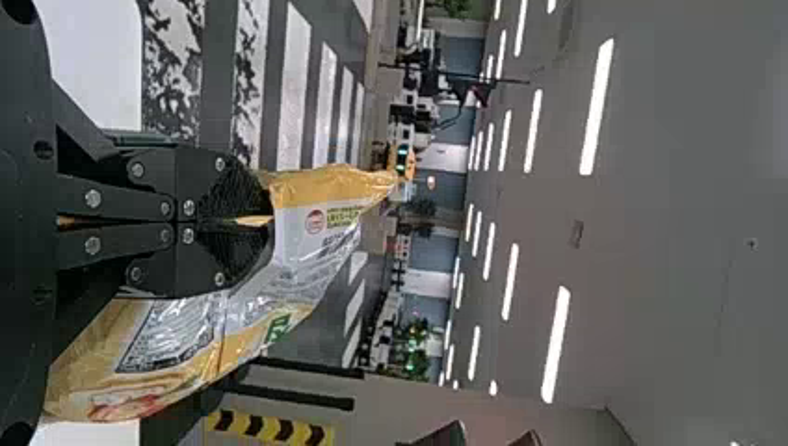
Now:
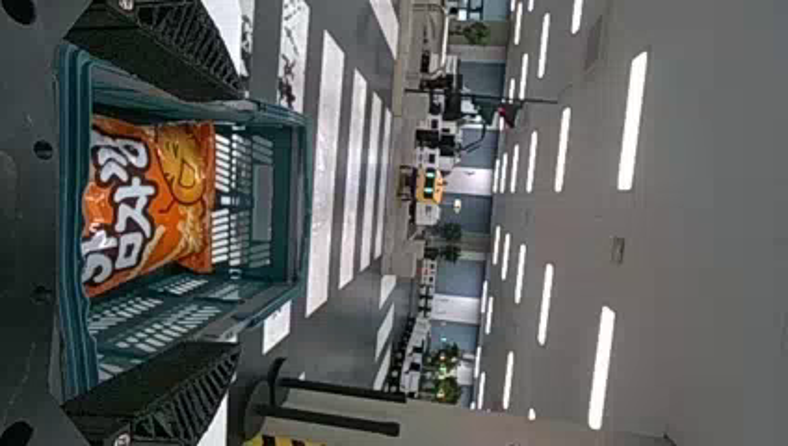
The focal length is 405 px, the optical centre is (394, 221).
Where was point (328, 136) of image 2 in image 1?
[292, 114]
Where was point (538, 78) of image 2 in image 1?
[514, 57]
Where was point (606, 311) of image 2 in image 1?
[563, 290]
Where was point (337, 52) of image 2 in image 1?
[302, 27]
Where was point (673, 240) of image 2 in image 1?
[625, 226]
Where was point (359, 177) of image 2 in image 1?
[328, 154]
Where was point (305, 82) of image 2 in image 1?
[267, 58]
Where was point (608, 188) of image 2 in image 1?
[571, 172]
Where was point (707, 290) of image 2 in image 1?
[650, 275]
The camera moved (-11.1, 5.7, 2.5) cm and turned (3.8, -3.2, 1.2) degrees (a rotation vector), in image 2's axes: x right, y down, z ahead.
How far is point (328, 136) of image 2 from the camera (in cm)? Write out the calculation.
Same point in image 1: (292, 114)
Lens distortion: small
Corrected for the turn = (292, 114) rotated by (-3.8, 3.2, -1.2) degrees = (315, 145)
Disparity in x = 315 − 328 = -13 px
Pixels from centre = 315 − 394 = -79 px
Depth = (focal length × move right − pixels from centre × move ahead) ÷ disparity = (405 × (-11.1) − (-79) × 2.5) ÷ (-13) = (-4495.5 − (-197.5)) ÷ (-13) = -4298 ÷ (-13) = 330.6 cm
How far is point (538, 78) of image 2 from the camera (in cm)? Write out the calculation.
Same point in image 1: (514, 57)
Lens distortion: small
Corrected for the turn = (514, 57) rotated by (-3.8, 3.2, -1.2) degrees = (533, 82)
Disparity in x = 533 − 538 = -5 px, too small to triangulate
Depth by eye ≈ 823.6 cm
